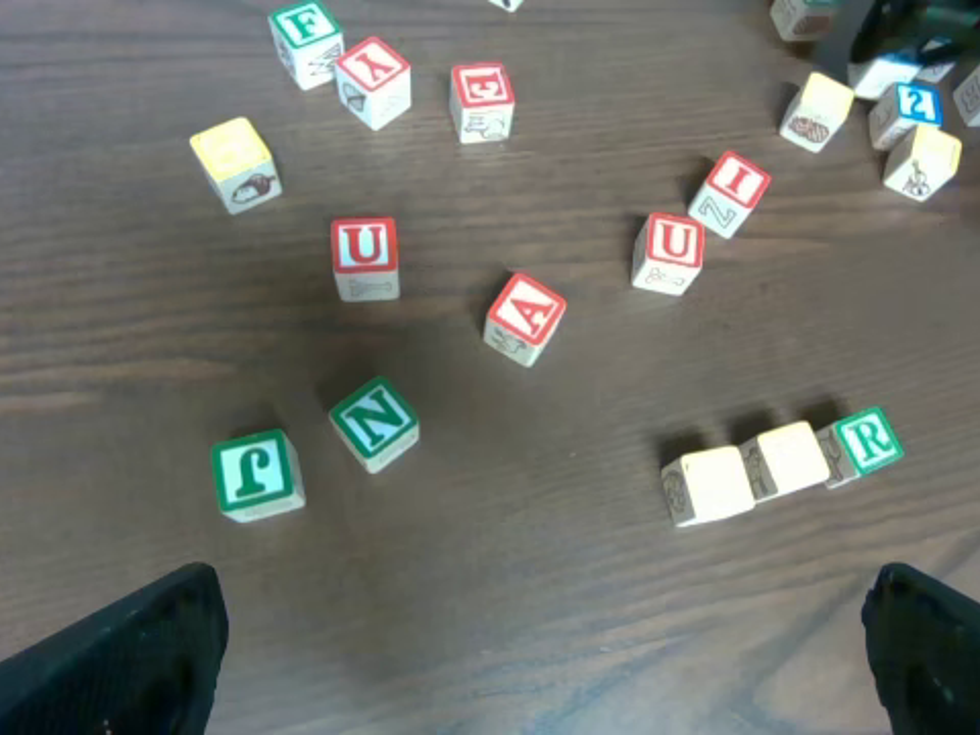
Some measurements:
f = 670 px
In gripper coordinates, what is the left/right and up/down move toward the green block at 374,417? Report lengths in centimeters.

To line the gripper up with the green block at 374,417 in its own frame, it should move 7.1 centimeters to the left and 7.4 centimeters down.

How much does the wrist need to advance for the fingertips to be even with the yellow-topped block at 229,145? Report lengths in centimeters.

To be level with the yellow-topped block at 229,145, the gripper must still advance 26.8 centimeters.

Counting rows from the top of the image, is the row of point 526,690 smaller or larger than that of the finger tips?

The row number is larger for point 526,690.

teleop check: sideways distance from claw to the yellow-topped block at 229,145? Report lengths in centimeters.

The lateral offset of the yellow-topped block at 229,145 from the gripper fingertips is 15.2 centimeters to the left.

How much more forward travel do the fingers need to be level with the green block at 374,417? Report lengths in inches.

Only counting the approach direction, the green block at 374,417 is forward of the fingertip plane by 7.1 inches.

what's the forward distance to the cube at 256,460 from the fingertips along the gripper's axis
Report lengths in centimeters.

The forward offset of the cube at 256,460 from the gripper's fingertips along the gripper's axis is 15.8 centimeters.

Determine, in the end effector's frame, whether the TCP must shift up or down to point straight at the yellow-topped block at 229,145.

In the gripper's frame, the vertical direction toward the yellow-topped block at 229,145 is up.

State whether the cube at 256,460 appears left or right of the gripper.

Relative to my fingers, the cube at 256,460 is on my left.

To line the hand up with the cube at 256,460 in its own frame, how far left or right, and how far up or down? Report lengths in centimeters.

The sideways and vertical offset from the gripper's axis to the cube at 256,460 is 11.7 centimeters to the left and 8.2 centimeters down.

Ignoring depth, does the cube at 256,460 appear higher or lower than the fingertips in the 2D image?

The cube at 256,460 is higher in the 2D image.

